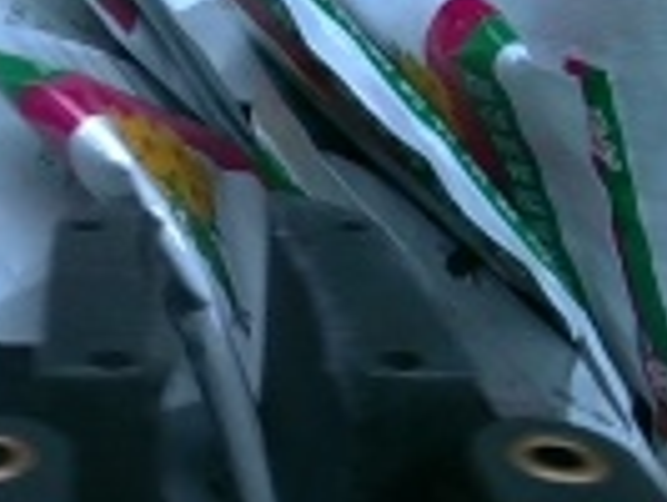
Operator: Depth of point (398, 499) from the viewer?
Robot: 7.5 centimeters
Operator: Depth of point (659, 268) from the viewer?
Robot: 13.6 centimeters
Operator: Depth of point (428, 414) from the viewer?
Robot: 7.4 centimeters
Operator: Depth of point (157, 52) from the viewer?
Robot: 13.6 centimeters
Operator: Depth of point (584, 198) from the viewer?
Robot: 12.4 centimeters
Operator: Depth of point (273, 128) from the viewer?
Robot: 12.8 centimeters
